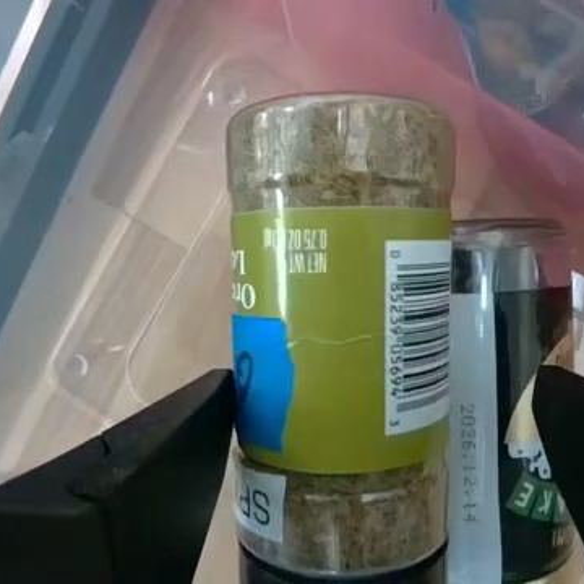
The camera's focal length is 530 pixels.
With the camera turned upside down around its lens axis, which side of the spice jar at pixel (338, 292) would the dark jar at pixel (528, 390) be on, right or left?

left

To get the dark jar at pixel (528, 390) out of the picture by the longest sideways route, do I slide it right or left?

left

